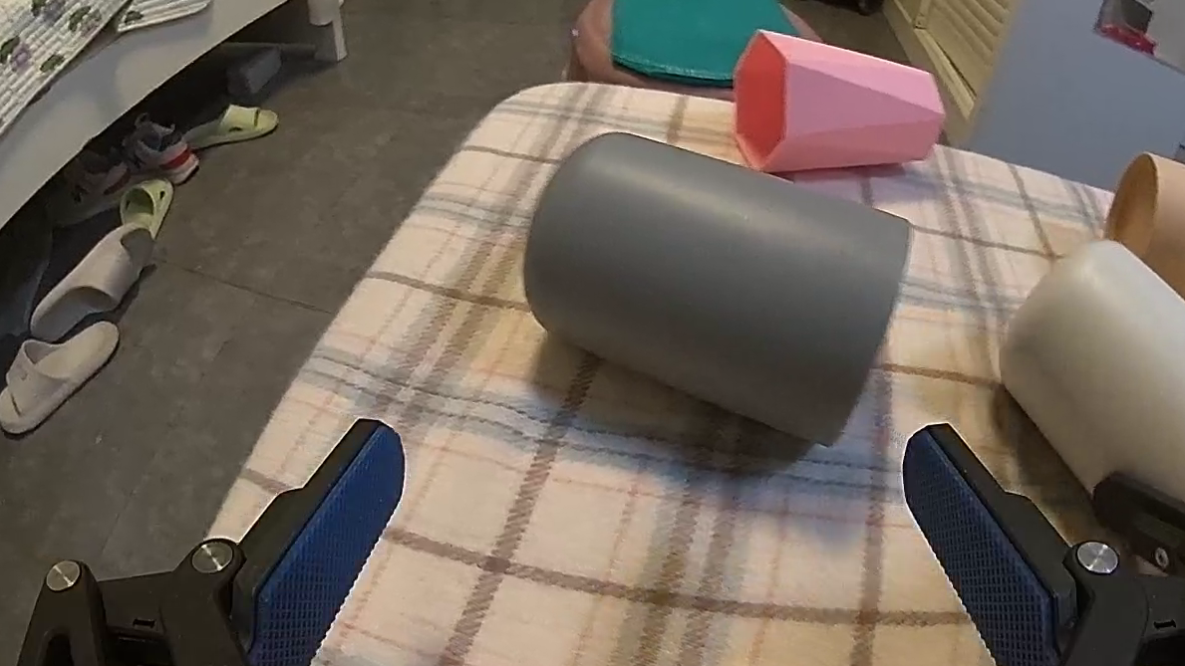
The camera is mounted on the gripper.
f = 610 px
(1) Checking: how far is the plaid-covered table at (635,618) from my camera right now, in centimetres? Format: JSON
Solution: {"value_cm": 13.7}
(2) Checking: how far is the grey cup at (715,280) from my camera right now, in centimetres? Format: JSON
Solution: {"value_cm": 15.3}
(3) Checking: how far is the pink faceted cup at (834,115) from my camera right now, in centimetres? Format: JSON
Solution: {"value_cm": 26.5}
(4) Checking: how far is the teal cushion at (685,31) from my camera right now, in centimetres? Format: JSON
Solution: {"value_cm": 54.8}
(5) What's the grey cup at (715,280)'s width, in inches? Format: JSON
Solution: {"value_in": 2.5}
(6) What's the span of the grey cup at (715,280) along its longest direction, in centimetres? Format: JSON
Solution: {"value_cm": 9.8}
